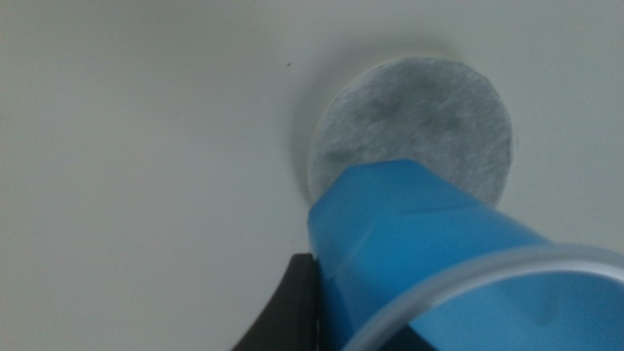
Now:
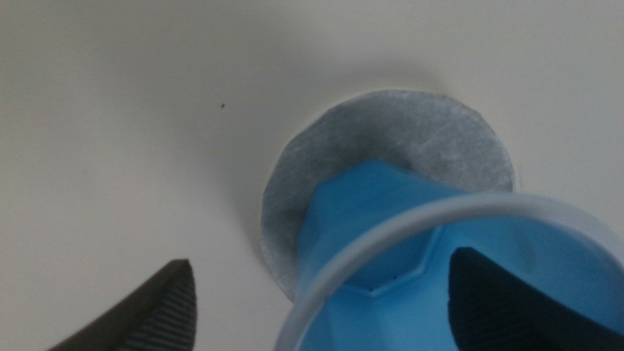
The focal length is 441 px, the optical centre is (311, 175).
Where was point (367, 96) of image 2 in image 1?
[401, 61]
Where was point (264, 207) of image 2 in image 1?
[314, 148]
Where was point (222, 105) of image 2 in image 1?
[286, 64]
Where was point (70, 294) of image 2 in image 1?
[156, 211]
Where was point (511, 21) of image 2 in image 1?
[515, 10]
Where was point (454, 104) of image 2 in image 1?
[468, 72]
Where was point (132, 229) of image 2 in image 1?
[209, 160]
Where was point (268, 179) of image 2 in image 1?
[318, 126]
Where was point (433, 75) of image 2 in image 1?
[452, 49]
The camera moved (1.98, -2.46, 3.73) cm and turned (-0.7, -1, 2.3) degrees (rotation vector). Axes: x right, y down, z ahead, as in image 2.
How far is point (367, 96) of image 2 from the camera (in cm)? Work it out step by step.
In image 1: (401, 61)
Lens distortion: small
Corrected for the turn = (401, 61) rotated by (0.7, 1, -2.3) degrees = (405, 51)
Disparity in y = 51 - 96 = -45 px
Pixels from centre = 51 - 175 = -124 px
Depth = (focal length · move down - pixels from centre · move ahead) / disparity = (441 · (-2.46) - (-124) · 3.73) / (-45) = (-1084.86 - (-462.52)) / (-45) = -622.34 / (-45) = 13.8 cm
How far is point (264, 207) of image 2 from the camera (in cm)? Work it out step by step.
In image 1: (314, 148)
Lens distortion: small
Corrected for the turn = (314, 148) rotated by (0.7, 1, -2.3) degrees = (321, 142)
Disparity in y = 142 - 207 = -65 px
Pixels from centre = 142 - 175 = -33 px
Depth = (focal length · move down - pixels from centre · move ahead) / disparity = (441 · (-2.46) - (-33) · 3.73) / (-65) = (-1084.86 - (-123.09)) / (-65) = -961.77 / (-65) = 14.8 cm
